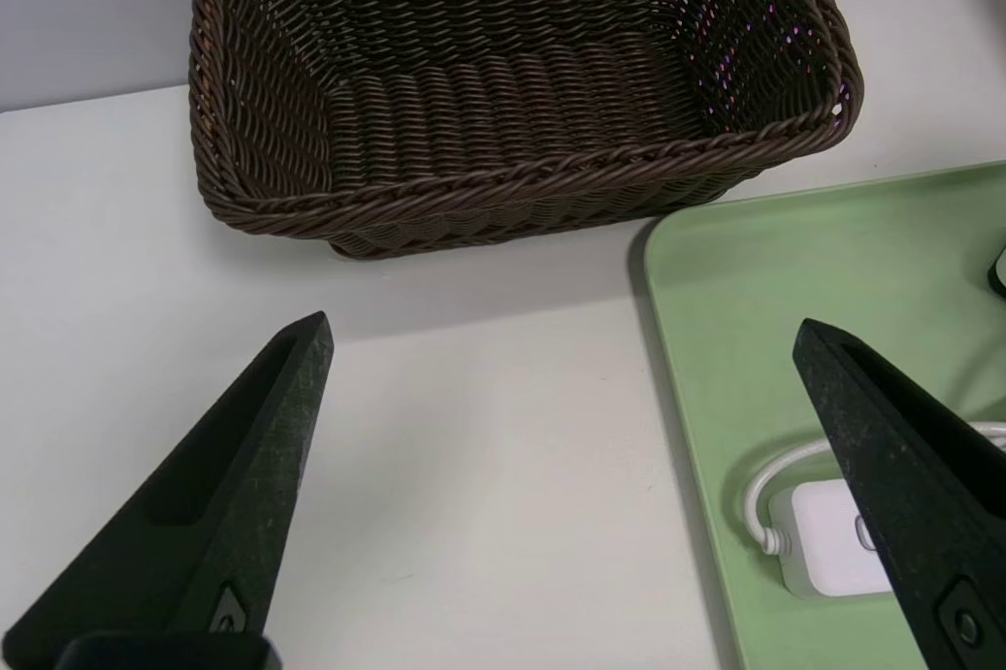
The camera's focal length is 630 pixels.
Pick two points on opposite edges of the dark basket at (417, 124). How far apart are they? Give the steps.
Physical span ≈ 28.8 cm
Opposite edges: (192, 128), (850, 128)
Span in the image = 850 - 192 = 658 px
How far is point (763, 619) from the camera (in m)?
0.28
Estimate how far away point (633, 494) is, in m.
0.31
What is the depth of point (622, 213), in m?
0.35
